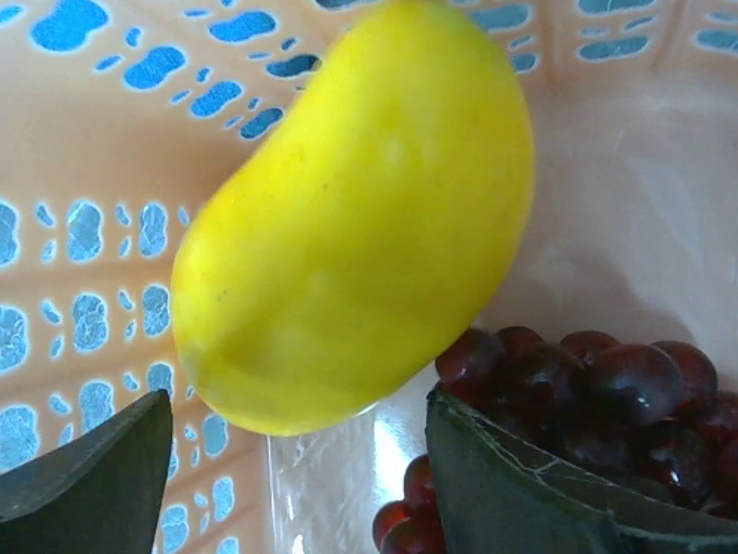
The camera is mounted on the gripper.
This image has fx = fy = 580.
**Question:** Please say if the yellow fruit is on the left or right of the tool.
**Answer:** Right.

